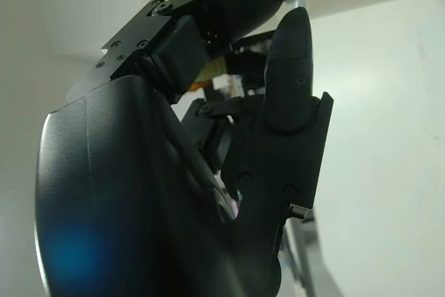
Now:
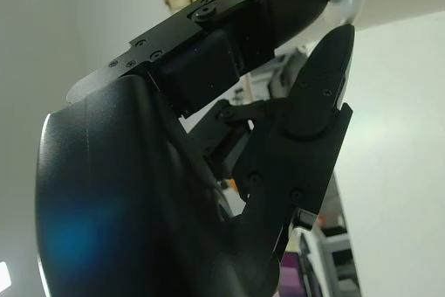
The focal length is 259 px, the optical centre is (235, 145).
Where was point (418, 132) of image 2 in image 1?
[367, 101]
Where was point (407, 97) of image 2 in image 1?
[361, 69]
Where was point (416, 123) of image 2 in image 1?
[366, 93]
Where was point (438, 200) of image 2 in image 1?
[379, 159]
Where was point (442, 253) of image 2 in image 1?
[380, 202]
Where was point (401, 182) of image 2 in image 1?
[353, 143]
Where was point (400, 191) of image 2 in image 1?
[351, 151]
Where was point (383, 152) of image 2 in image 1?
[340, 117]
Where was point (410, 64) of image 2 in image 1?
[365, 39]
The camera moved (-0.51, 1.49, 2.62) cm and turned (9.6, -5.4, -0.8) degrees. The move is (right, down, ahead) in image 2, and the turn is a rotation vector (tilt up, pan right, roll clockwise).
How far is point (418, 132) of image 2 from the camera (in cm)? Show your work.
Same point in image 1: (367, 101)
Lens distortion: small
Corrected for the turn = (367, 101) rotated by (-9.6, 5.4, 0.8) degrees = (398, 146)
Shift in x = 398 − 418 = -20 px
Pixels from centre = 398 − 235 = 163 px
Depth = (focal length × move right − pixels from centre × move ahead) ÷ shift = (259 × (-0.51) − 163 × 2.62) ÷ (-20) = (-132.09 − 427.06) ÷ (-20) = -559.15 ÷ (-20) = 28.0 cm
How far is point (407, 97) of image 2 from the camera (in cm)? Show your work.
Same point in image 1: (361, 69)
Lens distortion: small
Corrected for the turn = (361, 69) rotated by (-9.6, 5.4, 0.8) degrees = (388, 114)
Shift in x = 388 − 407 = -19 px
Pixels from centre = 388 − 235 = 153 px
Depth = (focal length × move right − pixels from centre × move ahead) ÷ shift = (259 × (-0.51) − 153 × 2.62) ÷ (-19) = (-132.09 − 400.86) ÷ (-19) = -532.95 ÷ (-19) = 28.1 cm
